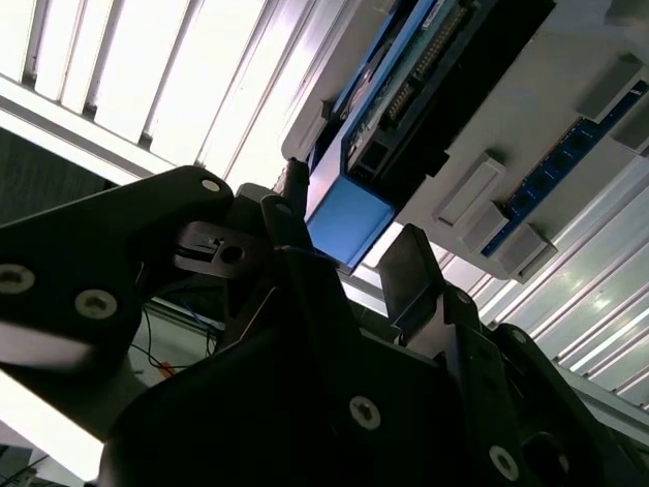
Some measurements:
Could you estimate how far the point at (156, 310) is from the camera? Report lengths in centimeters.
121.2 centimeters.

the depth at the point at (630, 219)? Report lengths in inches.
11.8 inches from the camera.

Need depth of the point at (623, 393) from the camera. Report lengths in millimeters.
The camera is 396 millimeters from the point at (623, 393).

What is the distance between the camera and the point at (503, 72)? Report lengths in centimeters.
Estimated at 11.2 centimeters.

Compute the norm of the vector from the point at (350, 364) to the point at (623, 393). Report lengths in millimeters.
Around 452 millimeters.

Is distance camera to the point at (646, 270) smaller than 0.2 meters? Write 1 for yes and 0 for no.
0

